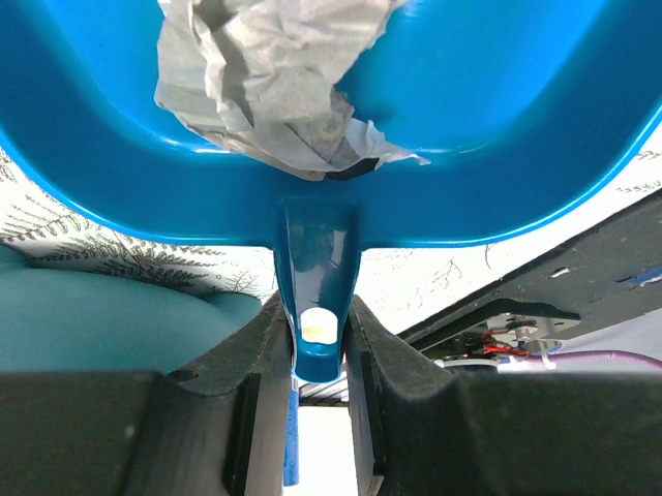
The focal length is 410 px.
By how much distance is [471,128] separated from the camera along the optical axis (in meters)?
0.101

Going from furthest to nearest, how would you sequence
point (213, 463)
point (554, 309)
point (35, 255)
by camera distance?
point (554, 309) → point (35, 255) → point (213, 463)

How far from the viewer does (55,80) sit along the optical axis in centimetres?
7.9

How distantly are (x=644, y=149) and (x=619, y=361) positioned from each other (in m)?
0.327

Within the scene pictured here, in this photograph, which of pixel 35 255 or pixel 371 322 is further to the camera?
pixel 35 255

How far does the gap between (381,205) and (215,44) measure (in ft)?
0.166

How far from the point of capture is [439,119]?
3.91 inches

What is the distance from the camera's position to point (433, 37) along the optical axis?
8.3 cm

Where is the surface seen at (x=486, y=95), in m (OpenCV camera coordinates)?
(0.038, -0.036, 0.094)

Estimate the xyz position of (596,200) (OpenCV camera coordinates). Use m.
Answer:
(0.098, -0.018, 0.144)

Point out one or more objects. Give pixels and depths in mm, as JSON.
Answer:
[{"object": "blue dustpan", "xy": [497, 134], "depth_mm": 101}, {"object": "teal bin", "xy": [93, 320], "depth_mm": 151}, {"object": "grey-white paper wad", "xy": [269, 83], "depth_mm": 76}]

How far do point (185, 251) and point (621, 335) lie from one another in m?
0.326

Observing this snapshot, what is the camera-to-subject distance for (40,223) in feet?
0.487

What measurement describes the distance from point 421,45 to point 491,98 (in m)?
0.022

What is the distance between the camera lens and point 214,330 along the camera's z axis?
0.592 feet

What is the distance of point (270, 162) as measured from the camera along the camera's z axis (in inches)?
3.62

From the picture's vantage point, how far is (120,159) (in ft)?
0.310

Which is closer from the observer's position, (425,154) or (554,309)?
(425,154)
